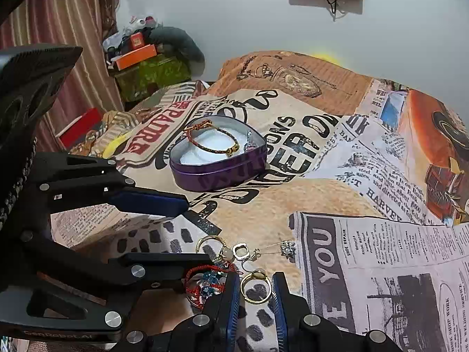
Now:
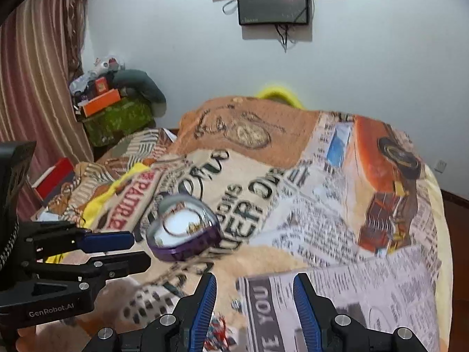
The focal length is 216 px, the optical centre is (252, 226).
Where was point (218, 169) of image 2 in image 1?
[265, 105]
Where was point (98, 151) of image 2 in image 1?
[129, 105]
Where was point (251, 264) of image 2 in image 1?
[310, 196]
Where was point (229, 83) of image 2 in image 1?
[274, 46]
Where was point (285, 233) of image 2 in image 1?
[350, 171]
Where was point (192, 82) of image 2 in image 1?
[234, 42]
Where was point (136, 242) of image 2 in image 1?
[158, 170]
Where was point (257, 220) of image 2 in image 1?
[313, 156]
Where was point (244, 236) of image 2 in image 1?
[297, 172]
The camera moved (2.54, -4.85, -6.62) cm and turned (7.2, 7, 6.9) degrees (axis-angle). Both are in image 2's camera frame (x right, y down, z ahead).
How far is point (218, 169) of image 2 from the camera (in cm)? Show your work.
Same point in image 1: (265, 105)
Lens distortion: too large to triangulate
Depth by eye ≈ 40.5 cm
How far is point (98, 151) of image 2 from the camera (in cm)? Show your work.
Same point in image 1: (129, 105)
Lens distortion: too large to triangulate
Depth by eye ≈ 141.5 cm
